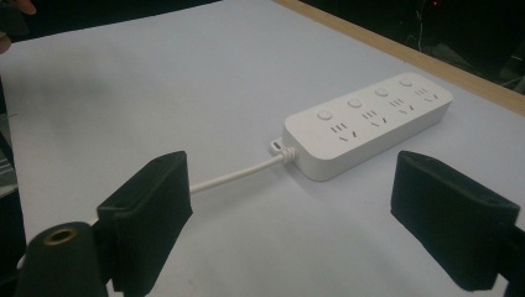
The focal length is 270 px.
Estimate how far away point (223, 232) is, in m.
0.22
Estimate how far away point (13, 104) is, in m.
0.32
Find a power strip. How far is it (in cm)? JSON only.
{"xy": [338, 133], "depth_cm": 25.7}
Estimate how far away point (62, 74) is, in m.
0.37
